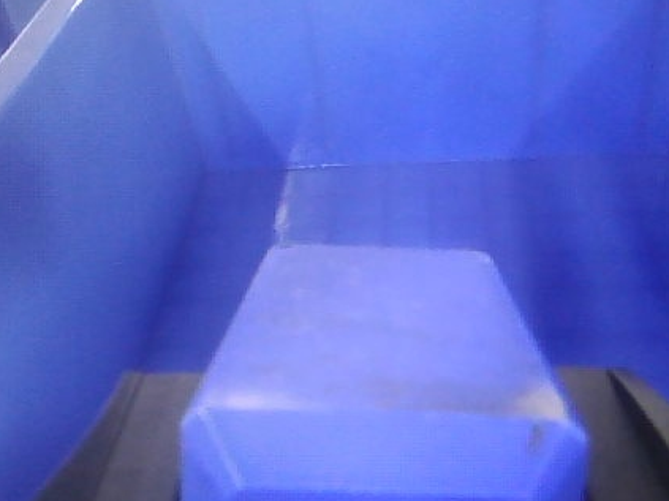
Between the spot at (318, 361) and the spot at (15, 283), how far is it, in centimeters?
Somewhere around 25.4 centimeters.
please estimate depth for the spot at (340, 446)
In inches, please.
Estimated at 3.0 inches.
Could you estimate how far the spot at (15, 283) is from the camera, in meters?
Its depth is about 0.310 meters.
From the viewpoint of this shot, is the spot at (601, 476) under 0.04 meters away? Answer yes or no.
no
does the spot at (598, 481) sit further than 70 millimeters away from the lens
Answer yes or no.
yes
